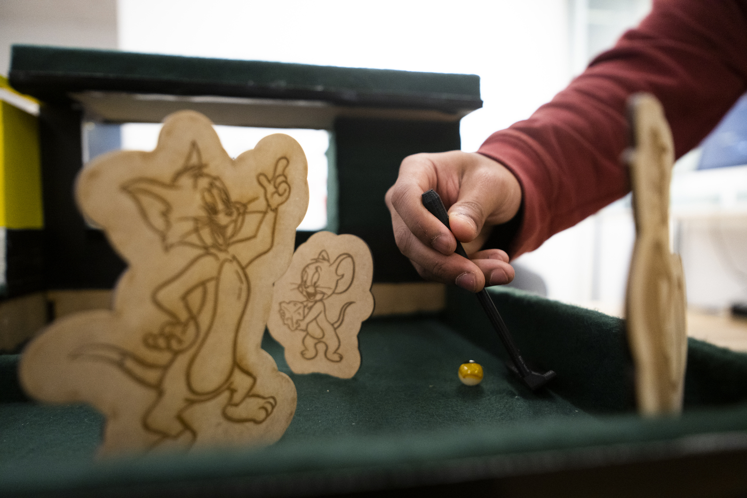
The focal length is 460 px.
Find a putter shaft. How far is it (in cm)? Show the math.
Location: (489, 304)
Endpoints: (427, 192), (535, 388)
Apparent size = √((535 − 427)² + (388 − 192)²) = 224 px
Real size ≈ 15.0 cm
Depth = focal length × real size ÷ apparent size = 460 × 15.0 ÷ 224 = 30.8 cm
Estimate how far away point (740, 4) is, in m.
0.365
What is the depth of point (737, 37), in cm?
37.5
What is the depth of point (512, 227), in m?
0.407
